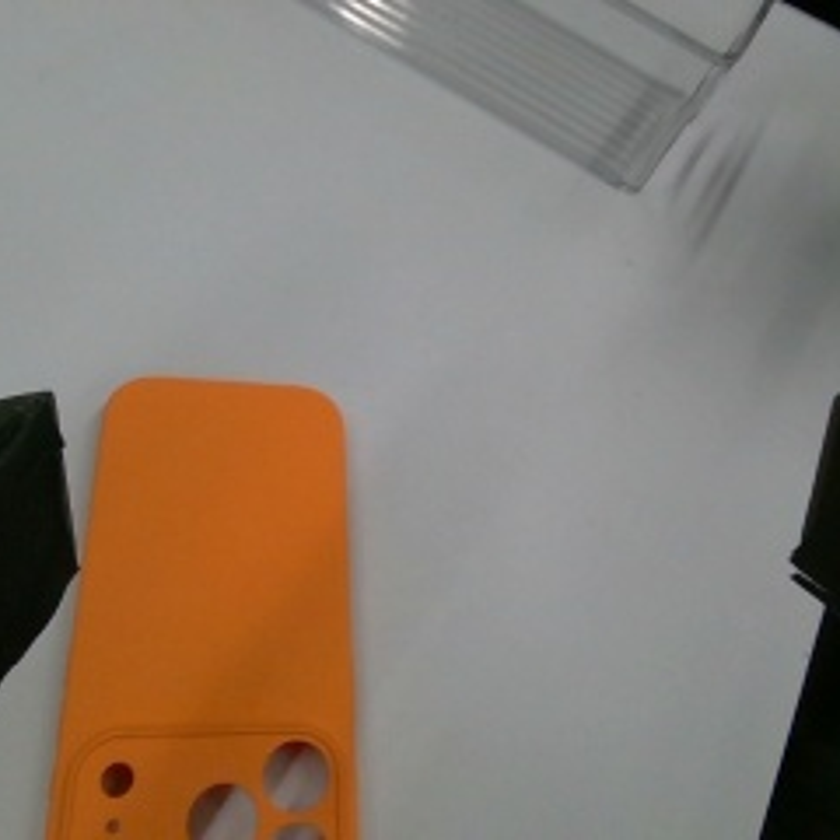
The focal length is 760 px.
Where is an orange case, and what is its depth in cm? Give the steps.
Location: (211, 656)
Edge pixels: (78, 609), (348, 609)
Apparent span = 348 - 78 = 270 px
Actual span ≈ 7.3 cm
Depth = focal length × actual span / apparent span = 760 × 7.3 / 270 = 20.5 cm
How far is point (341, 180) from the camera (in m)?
0.32
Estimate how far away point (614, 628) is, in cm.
24.7
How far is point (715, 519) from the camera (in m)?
0.28
